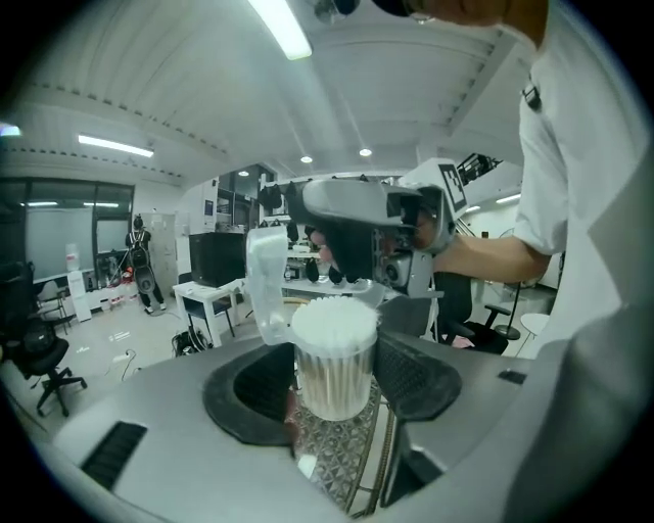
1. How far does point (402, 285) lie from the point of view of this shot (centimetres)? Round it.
Roughly 16 cm.
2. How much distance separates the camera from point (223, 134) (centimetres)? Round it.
Roughly 170 cm.
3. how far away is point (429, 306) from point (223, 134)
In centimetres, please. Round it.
Roughly 338 cm.
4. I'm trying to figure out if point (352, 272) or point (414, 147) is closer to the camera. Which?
Point (352, 272).
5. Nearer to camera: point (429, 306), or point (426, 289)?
Point (426, 289).
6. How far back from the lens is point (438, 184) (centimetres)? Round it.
Roughly 13 cm.
